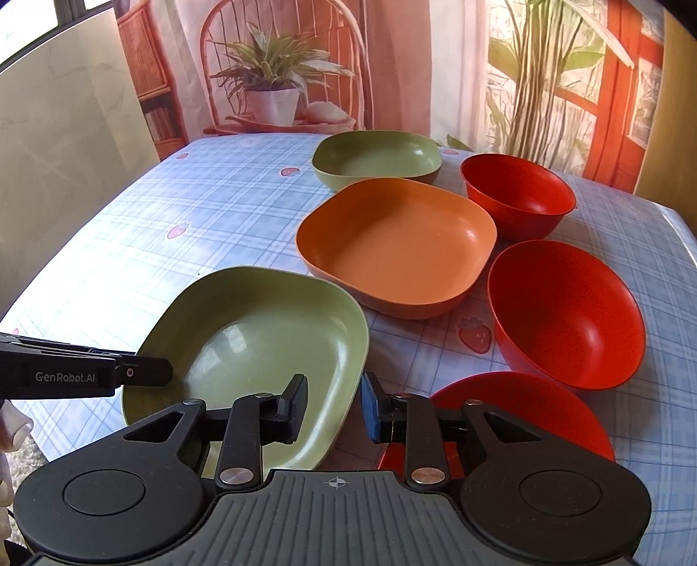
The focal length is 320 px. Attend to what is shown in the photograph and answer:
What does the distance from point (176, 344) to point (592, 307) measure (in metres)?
0.302

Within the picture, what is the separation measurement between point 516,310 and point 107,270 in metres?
0.453

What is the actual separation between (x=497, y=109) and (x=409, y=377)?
49.0cm

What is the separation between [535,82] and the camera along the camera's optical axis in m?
0.356

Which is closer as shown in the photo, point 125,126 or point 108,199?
point 125,126

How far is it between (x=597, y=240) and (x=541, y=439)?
1.098 feet

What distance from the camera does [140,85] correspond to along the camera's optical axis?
27.31 inches

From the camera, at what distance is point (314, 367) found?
0.196m

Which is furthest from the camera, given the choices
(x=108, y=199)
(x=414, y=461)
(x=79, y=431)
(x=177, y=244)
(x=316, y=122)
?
(x=108, y=199)

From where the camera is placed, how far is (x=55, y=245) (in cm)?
81.4

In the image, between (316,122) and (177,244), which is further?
(316,122)

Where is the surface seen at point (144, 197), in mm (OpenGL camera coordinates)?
(-313, 175, -456)

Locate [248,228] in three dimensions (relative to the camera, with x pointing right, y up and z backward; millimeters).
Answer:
(-94, 81, -343)

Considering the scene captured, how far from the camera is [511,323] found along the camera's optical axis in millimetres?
207

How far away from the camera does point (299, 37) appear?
0.468m

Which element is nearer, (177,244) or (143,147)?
(177,244)

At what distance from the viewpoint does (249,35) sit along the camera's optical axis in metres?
0.491

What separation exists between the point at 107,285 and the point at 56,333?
10.0cm

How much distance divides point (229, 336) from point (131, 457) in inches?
6.60

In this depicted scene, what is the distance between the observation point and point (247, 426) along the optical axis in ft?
0.247

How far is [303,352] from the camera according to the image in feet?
0.671

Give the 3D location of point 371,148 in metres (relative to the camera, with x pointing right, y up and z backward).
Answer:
(0.051, 0.210, -0.410)

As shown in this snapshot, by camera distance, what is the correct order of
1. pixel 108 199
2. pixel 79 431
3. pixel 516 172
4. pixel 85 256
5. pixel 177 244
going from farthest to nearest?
pixel 108 199
pixel 85 256
pixel 177 244
pixel 516 172
pixel 79 431
